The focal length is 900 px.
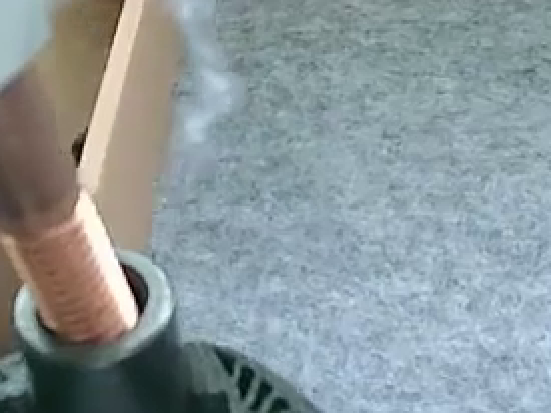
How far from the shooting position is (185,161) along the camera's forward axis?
12.10 inches

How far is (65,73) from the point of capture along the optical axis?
33.6 cm

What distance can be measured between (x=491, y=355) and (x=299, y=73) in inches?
4.96

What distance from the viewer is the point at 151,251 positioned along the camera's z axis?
0.933 ft

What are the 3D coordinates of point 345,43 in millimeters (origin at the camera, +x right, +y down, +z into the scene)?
(26, -61, 340)

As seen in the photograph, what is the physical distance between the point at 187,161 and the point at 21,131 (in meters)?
0.223

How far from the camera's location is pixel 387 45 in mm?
339

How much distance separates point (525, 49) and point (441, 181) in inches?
2.93

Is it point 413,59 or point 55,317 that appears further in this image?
point 413,59

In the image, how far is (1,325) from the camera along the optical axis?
22.1 centimetres

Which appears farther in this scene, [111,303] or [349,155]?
[349,155]

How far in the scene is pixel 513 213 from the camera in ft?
0.947

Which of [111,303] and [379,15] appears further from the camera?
[379,15]

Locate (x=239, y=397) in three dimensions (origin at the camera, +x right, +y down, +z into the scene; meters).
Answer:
(-0.005, 0.024, 0.113)

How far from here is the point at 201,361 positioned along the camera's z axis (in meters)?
0.119

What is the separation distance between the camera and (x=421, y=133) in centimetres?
31.0

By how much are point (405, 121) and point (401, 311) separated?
7.7 centimetres

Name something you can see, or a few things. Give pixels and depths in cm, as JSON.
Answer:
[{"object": "black sleeve", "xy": [107, 411], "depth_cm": 10.6}]
